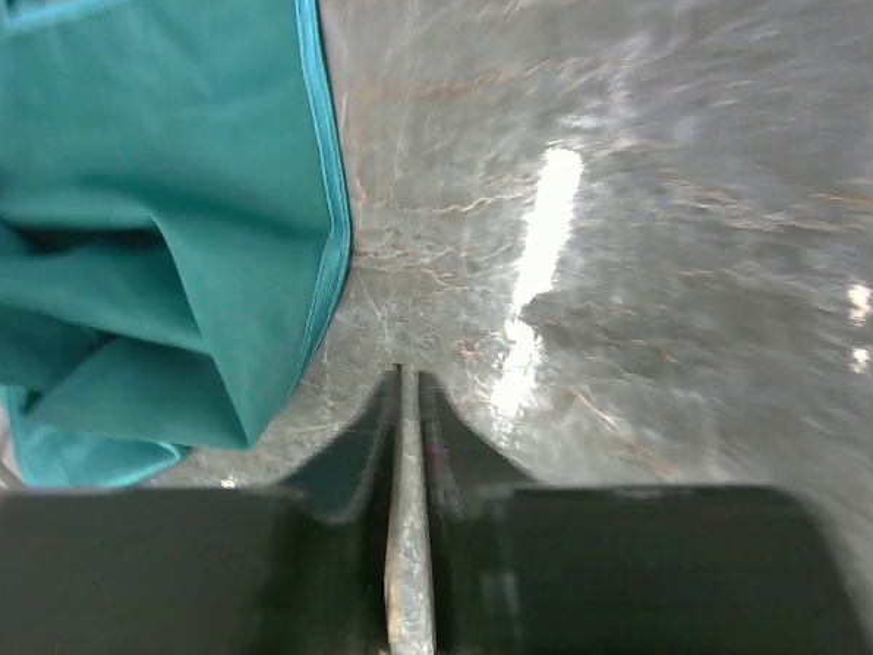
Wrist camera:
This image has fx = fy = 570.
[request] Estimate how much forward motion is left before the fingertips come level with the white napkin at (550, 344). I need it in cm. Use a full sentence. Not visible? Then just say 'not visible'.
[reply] not visible
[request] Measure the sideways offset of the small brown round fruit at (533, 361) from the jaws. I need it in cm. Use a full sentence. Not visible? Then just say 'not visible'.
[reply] not visible
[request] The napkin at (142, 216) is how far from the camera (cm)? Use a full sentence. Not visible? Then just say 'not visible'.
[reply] The range from the camera to the napkin at (142, 216) is 22.7 centimetres.
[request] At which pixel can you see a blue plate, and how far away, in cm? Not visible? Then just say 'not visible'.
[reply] not visible
